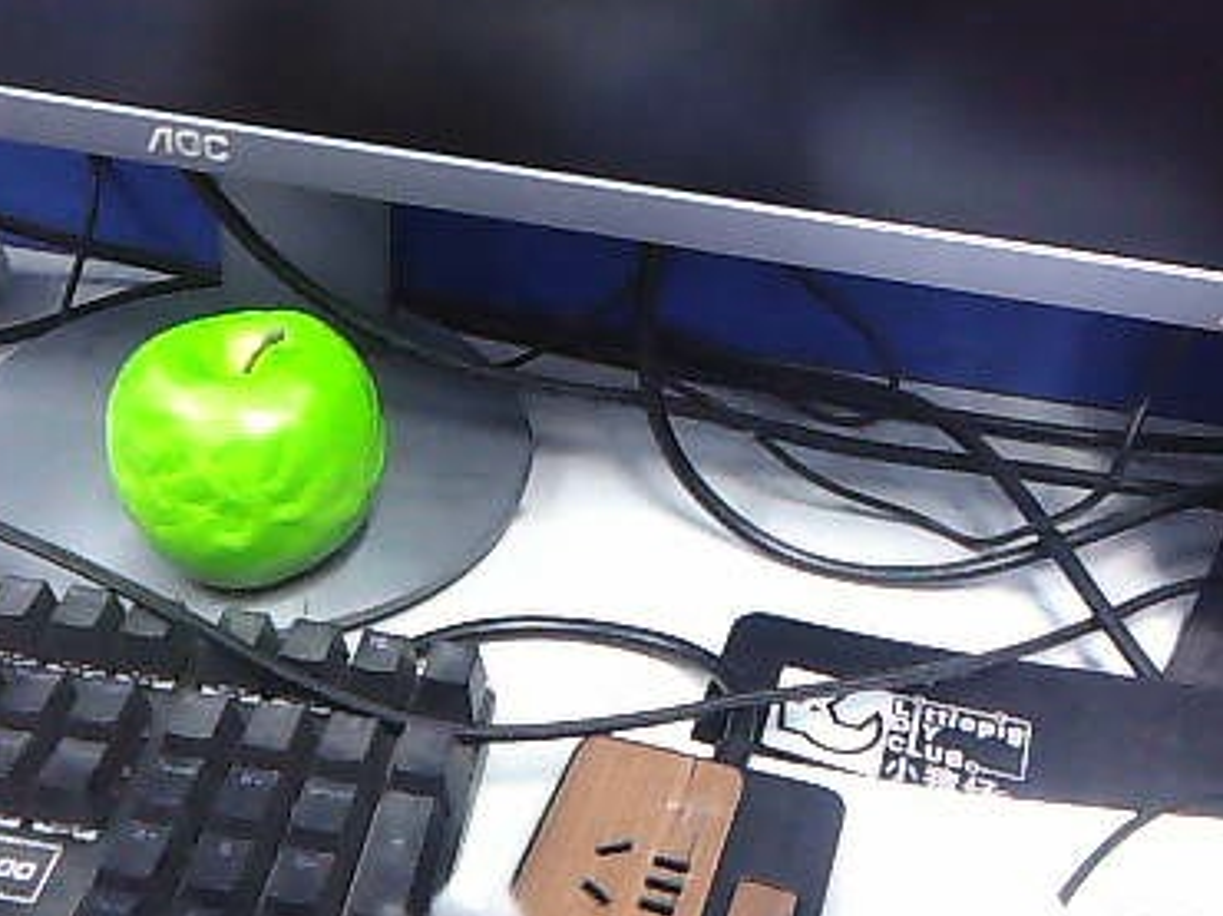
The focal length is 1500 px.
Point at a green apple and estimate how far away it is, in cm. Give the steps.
Position in the image: (246, 415)
Opposite edges: (215, 315), (281, 581)
Size in pixels = sqrt((281 - 215)^2 + (581 - 315)^2) = 274 px
True size: about 8.0 cm
Depth = focal length * true size / size in pixels = 1500 * 8.0 / 274 = 43.8 cm
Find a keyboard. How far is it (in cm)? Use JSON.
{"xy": [133, 854], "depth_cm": 33.8}
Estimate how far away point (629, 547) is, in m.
0.503
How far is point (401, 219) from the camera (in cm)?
59.5
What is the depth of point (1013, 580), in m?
0.503
